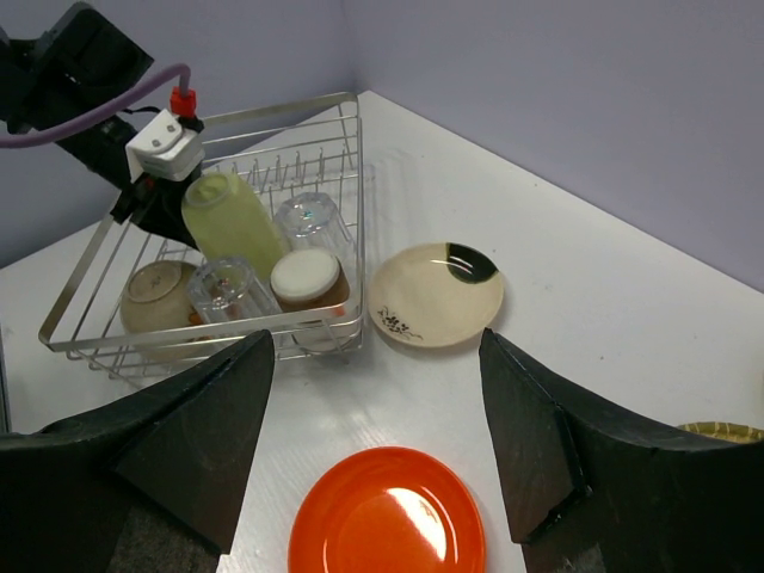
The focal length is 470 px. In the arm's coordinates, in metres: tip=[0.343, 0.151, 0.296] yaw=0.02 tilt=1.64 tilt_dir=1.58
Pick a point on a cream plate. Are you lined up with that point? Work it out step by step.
Cream plate: pixel (436, 293)
Spot straight below the gripper: (441, 567)
Offset right in the image ≈ 0.013 m
Offset up in the image ≈ 0.273 m
Image right, in the arm's axes = (cos(yaw), sin(yaw)) = (cos(0.02), sin(0.02)) = (1.000, 0.020)
Image up, in the arm's axes = (-sin(yaw), cos(yaw)) = (-0.020, 1.000)
Move = offset right × image right + offset up × image up = 0.013 × (1.000, 0.020) + 0.273 × (-0.020, 1.000) = (0.008, 0.273) m
Target = tip + move = (0.343, 0.151) + (0.008, 0.273) = (0.351, 0.424) m
Distance to move = √(0.008² + 0.273²) = 0.273 m
Lined up (within 0.02 m)? 0.273 ≥ 0.02, so no
